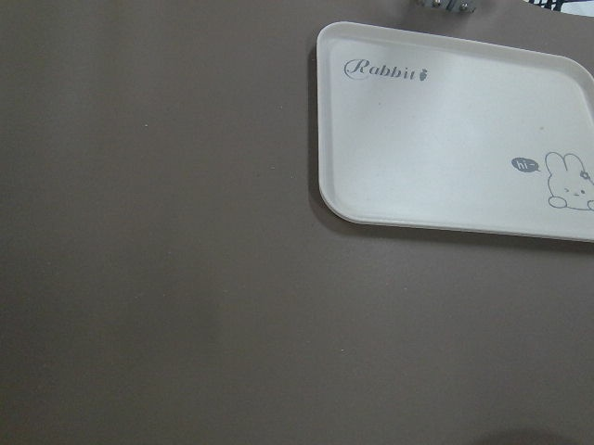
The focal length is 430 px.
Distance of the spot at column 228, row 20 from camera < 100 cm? Yes.
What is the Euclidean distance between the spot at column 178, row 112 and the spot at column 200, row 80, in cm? 4.1 cm.
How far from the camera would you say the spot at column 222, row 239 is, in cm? 32.4 cm.
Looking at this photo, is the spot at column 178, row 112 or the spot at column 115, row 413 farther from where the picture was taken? The spot at column 178, row 112.
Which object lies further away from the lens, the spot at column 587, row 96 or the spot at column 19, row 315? The spot at column 587, row 96.
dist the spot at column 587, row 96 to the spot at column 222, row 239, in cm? 42.0 cm.
